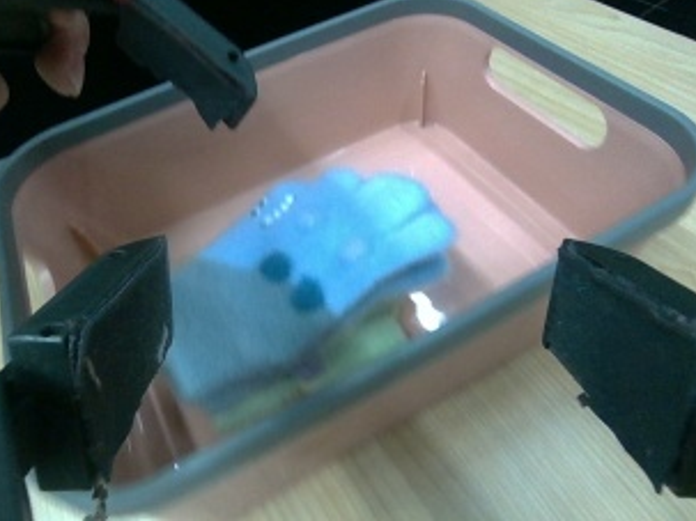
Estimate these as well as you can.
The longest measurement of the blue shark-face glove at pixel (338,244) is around 12.3cm.
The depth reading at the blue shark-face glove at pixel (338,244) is 20.1cm.
